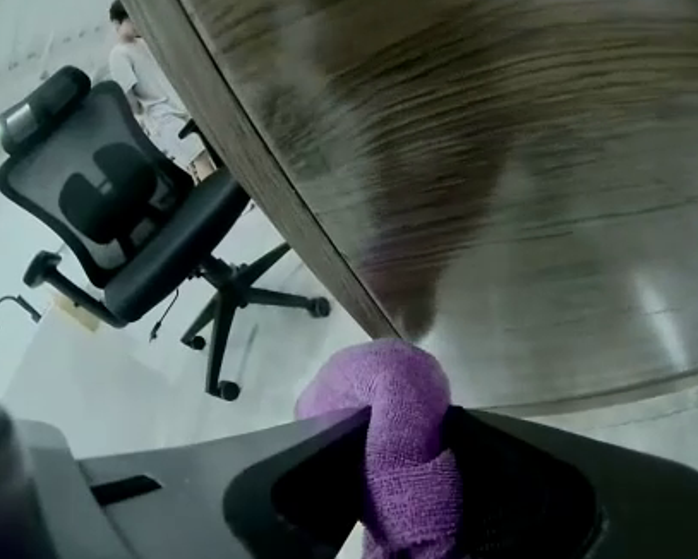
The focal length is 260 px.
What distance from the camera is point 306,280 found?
0.973m

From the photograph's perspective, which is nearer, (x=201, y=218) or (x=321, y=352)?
(x=201, y=218)

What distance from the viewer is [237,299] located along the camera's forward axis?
33.61 inches

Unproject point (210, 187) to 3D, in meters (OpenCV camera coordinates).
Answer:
(-0.399, -0.254, 0.701)

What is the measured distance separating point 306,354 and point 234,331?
1.333ft

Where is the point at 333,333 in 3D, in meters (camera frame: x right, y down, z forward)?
(-0.046, 0.152, 0.735)

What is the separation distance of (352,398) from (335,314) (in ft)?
2.231

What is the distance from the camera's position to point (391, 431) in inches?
3.29

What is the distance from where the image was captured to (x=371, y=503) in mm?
74

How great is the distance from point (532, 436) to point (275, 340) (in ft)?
2.789

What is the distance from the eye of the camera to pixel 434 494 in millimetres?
68

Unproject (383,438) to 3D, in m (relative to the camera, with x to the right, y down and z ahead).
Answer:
(0.010, 0.056, 0.083)

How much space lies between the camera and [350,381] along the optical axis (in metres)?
0.107

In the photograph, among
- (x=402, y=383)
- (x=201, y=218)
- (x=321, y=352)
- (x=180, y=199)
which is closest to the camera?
(x=402, y=383)

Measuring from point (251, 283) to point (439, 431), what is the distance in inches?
35.94

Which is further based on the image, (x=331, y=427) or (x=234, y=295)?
(x=234, y=295)

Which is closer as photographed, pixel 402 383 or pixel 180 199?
pixel 402 383

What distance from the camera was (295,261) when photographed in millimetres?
1097

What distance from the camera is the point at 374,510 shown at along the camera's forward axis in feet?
0.238

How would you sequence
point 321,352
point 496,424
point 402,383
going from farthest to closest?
point 321,352 > point 402,383 > point 496,424

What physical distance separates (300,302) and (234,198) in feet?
1.081

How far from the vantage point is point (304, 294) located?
926 millimetres

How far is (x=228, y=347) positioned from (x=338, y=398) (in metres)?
0.975
